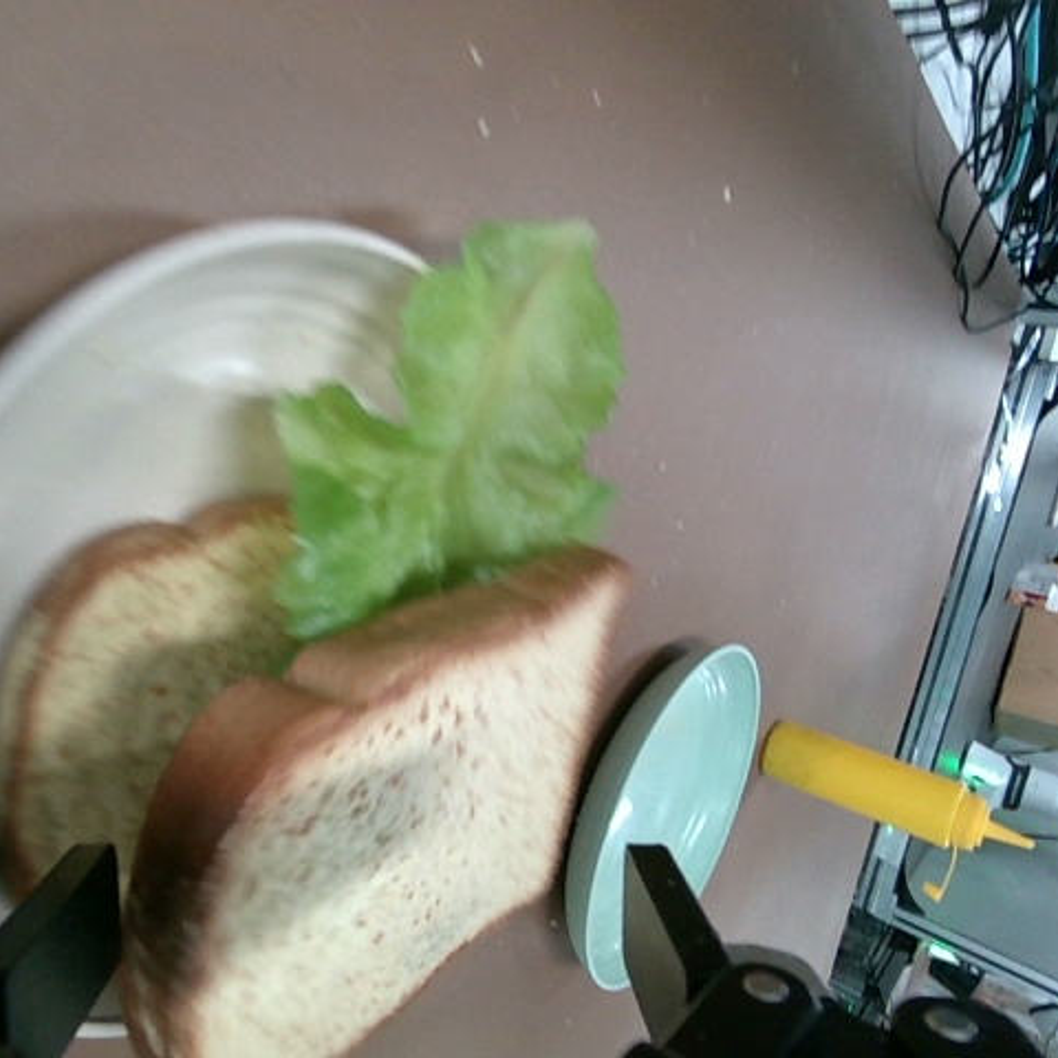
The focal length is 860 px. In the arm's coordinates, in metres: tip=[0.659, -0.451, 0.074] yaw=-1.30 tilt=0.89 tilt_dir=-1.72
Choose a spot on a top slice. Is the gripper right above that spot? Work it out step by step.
Top slice: pixel (378, 849)
Spot straight below the gripper: (356, 849)
Error right in the image ~ 0.006 m
Error up in the image ~ -0.005 m
Image right, in the arm's axes = (cos(yaw), sin(yaw)) = (cos(-1.30), sin(-1.30)) = (0.267, -0.964)
Image up, in the arm's axes = (-sin(yaw), cos(yaw)) = (0.964, 0.267)
Move = error right * image right + error up * image up = 0.006 * (0.267, -0.964) + (-0.005) * (0.964, 0.267) = (-0.003, -0.007) m
Goal = tip + move = (0.659, -0.451) + (-0.003, -0.007) = (0.656, -0.458) m
Distance to move = sqrt((-0.003)**2 + (-0.007)**2) = 0.008 m
Lined up (within 0.02 m)? 0.008 < 0.02, so yes
